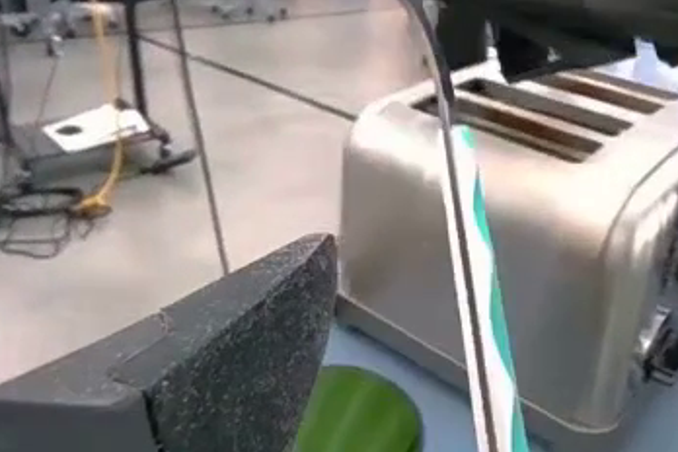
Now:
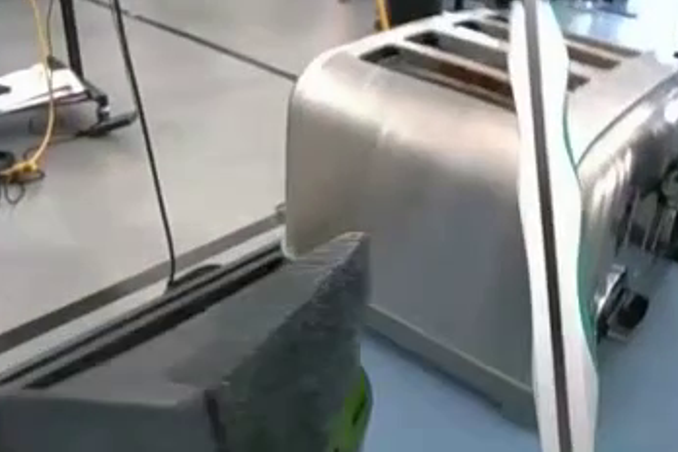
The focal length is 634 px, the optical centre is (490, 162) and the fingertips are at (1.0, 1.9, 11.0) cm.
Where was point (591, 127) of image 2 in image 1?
[635, 171]
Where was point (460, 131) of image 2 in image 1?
[504, 175]
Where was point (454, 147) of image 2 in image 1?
[498, 190]
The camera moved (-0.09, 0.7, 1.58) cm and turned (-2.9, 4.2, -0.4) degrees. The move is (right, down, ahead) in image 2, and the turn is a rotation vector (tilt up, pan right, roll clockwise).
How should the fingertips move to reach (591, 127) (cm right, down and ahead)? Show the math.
Same point in image 1: (635, 171)
Lens distortion: small
Corrected for the turn = (635, 171) rotated by (2.9, -4.2, 0.4) degrees = (587, 140)
Disparity in y = 140 - 127 = 13 px
Pixels from centre = 140 - 162 = -22 px
Depth = (focal length * move down - pixels from centre * move ahead) / disparity = (634 * 0.7 - (-22) * 1.58) / 13 = (443.8 - (-34.76)) / 13 = 478.56 / 13 = 36.8 cm
Right of the camera = (x - centre x) * depth / focal length = (591 - 490) * 36.8 / 634 = 5.9 cm
Down from the camera = (y - centre y) * depth / focal length = (127 - 162) * 36.8 / 634 = -2.0 cm
Offset = (right, down, depth) - fingertips = (5.9, -2.0, 36.8) - (1.0, 1.9, 11.0) = (4.9, -3.9, 25.8) cm
Would the fingertips close on that exact spot? no
